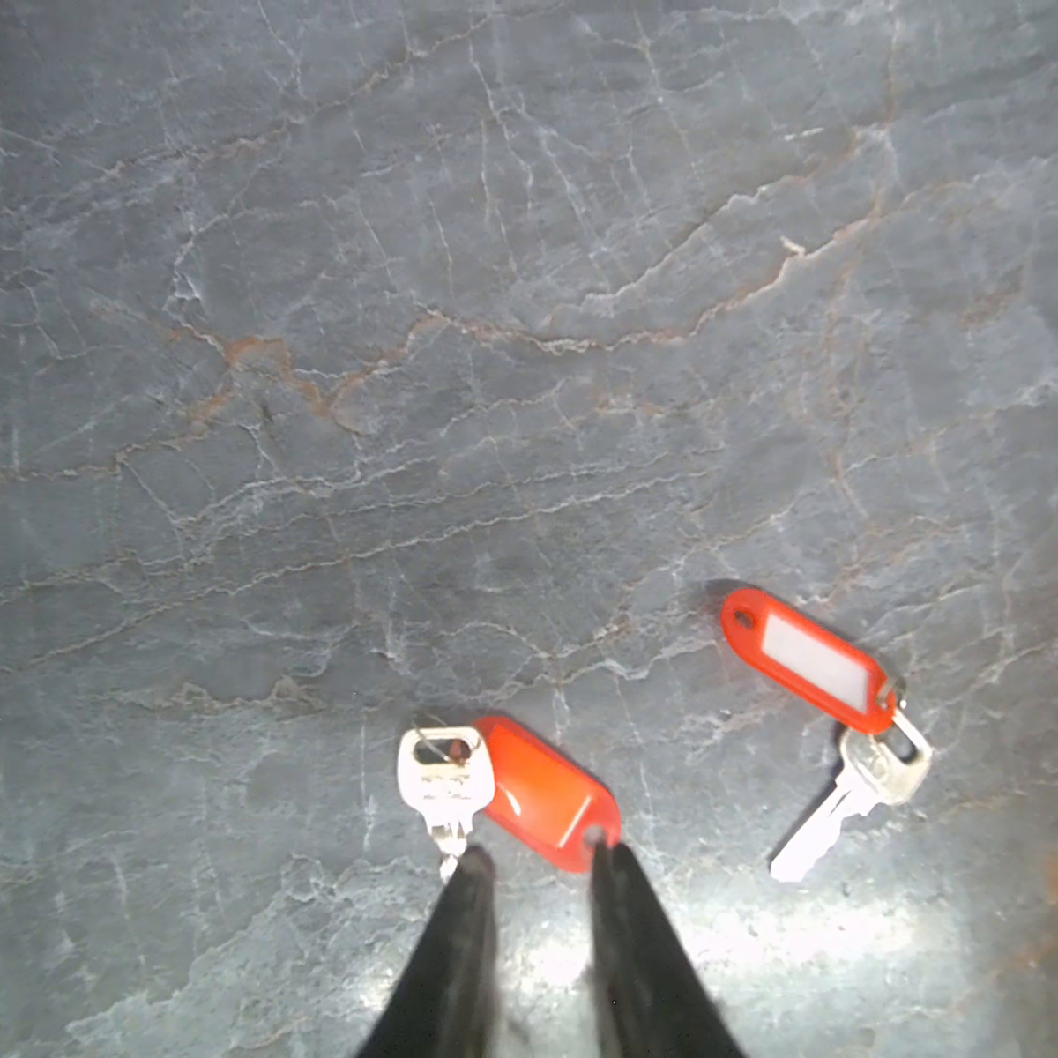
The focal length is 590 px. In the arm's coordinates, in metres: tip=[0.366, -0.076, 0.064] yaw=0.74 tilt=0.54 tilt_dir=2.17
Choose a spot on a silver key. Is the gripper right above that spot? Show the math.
Silver key: pixel (445, 773)
Where the gripper would land: (525, 758)
Gap right in the picture ~ -0.020 m
Gap up in the picture ~ -0.002 m
Picture right, in the arm's axes = (cos(yaw), sin(yaw)) = (cos(0.74), sin(0.74)) = (0.738, 0.674)
Picture up, in the arm's axes = (-sin(yaw), cos(yaw)) = (-0.674, 0.738)
Move = gap right * picture right + gap up * picture up = -0.020 * (0.738, 0.674) + (-0.002) * (-0.674, 0.738) = (-0.013, -0.015) m
Target = tip + move = (0.366, -0.076) + (-0.013, -0.015) = (0.353, -0.091) m
Length of the move = sqrt((-0.013)**2 + (-0.015)**2) = 0.01985 m
Lined up (within 0.02 m)? 0.01985 < 0.02, so yes
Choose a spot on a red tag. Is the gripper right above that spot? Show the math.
Red tag: pixel (780, 641)
Where the gripper would land: (525, 758)
Gap right in the picture ~ 0.066 m
Gap up in the picture ~ 0.028 m
Picture right, in the arm's axes = (cos(yaw), sin(yaw)) = (cos(0.74), sin(0.74)) = (0.738, 0.674)
Picture up, in the arm's axes = (-sin(yaw), cos(yaw)) = (-0.674, 0.738)
Move = gap right * picture right + gap up * picture up = 0.066 * (0.738, 0.674) + 0.028 * (-0.674, 0.738) = (0.030, 0.065) m
Target = tip + move = (0.366, -0.076) + (0.030, 0.065) = (0.396, -0.011) m
Length of the move = sqrt(0.030**2 + 0.065**2) = 0.072 m
Lined up (within 0.02 m)? 0.072 >= 0.02, so no
